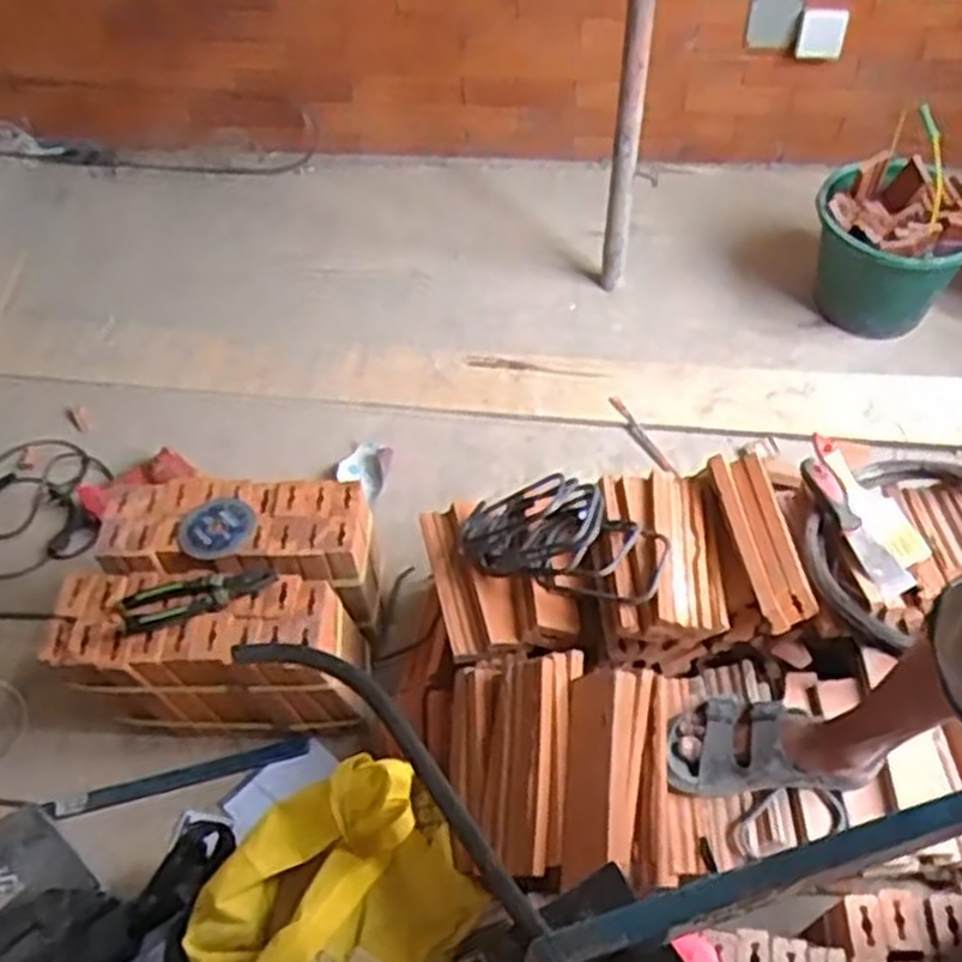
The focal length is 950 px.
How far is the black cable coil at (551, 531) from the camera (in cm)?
120.0
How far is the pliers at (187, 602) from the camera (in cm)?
120.9
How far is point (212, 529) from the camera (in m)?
1.263
